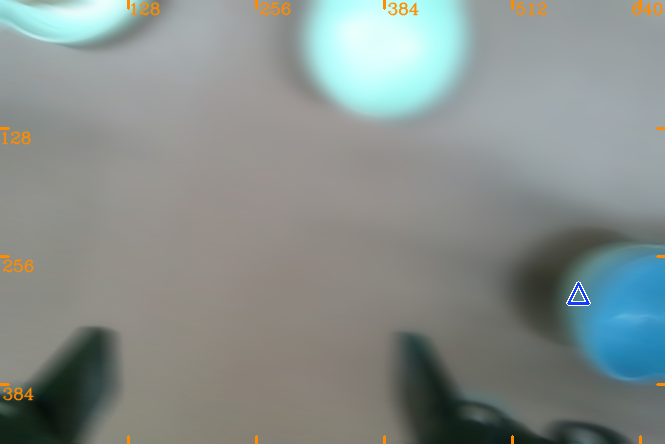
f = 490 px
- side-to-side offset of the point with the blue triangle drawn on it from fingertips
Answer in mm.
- Right: 291 millimeters
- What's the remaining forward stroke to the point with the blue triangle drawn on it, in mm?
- 293 millimeters
